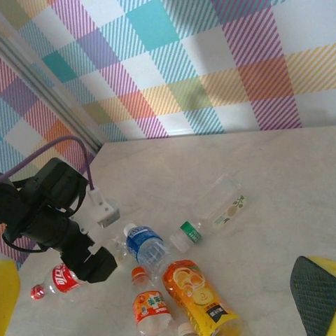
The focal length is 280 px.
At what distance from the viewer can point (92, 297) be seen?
0.56m

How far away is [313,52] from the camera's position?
471 millimetres

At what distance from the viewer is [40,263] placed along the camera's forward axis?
27.93 inches

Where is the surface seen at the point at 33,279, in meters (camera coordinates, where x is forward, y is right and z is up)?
(0.681, -0.345, -0.287)

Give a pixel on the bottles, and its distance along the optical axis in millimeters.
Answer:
[192, 286], 409 millimeters

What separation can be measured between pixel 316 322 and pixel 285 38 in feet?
1.61

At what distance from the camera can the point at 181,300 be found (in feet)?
1.34

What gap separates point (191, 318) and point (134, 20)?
21.47 inches

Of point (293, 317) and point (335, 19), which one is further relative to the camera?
point (335, 19)

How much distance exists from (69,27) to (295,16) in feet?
1.58

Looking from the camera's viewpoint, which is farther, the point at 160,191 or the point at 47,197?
the point at 160,191

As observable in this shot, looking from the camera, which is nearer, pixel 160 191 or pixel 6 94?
pixel 160 191

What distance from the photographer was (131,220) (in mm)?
652

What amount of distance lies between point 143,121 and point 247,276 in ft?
1.70

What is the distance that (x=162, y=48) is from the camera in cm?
57.9

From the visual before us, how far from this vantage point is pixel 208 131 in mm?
724

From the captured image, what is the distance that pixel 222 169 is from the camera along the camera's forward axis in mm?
619

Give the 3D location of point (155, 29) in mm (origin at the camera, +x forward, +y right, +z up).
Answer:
(550, -25, 277)
